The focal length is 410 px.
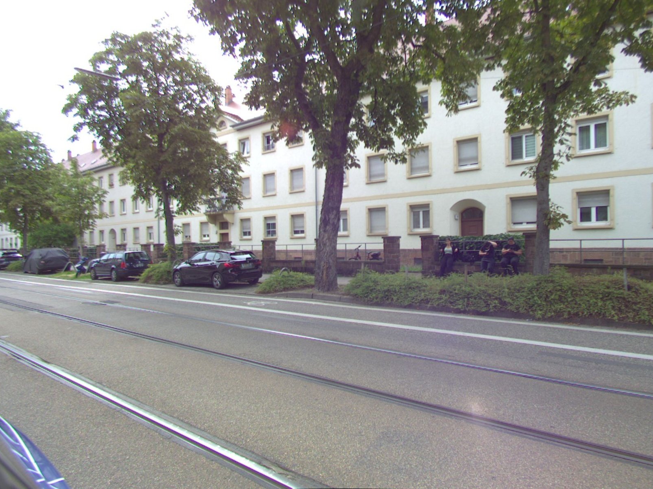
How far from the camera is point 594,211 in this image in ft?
54.2

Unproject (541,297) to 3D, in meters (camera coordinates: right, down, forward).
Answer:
(4.28, 1.03, 7.89)

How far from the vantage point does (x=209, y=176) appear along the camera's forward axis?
16.9 meters

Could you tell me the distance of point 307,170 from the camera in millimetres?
26763

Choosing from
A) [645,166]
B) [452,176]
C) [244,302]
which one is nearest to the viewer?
[244,302]

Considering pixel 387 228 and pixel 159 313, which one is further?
pixel 387 228

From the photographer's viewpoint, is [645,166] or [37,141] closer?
[645,166]

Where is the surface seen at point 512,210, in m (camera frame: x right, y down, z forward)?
(8.72, -1.57, 18.64)

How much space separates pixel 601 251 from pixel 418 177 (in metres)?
9.11

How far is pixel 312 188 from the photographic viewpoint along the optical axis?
26508mm

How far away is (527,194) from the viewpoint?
18051 millimetres

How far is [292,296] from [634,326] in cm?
824

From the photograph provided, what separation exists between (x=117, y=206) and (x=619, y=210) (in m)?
44.6

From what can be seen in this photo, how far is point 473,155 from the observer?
19.8m

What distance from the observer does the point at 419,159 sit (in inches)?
856

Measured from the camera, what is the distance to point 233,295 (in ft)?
42.9

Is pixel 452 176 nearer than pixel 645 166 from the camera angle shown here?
No

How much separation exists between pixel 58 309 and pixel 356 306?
23.8ft

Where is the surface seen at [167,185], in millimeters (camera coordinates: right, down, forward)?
(-7280, -2633, 19028)

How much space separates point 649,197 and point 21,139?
1584 inches

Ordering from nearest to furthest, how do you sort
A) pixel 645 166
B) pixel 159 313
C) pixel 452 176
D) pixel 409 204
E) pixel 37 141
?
pixel 159 313 → pixel 645 166 → pixel 452 176 → pixel 409 204 → pixel 37 141

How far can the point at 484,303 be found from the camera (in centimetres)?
855

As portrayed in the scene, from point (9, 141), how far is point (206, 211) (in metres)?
14.4
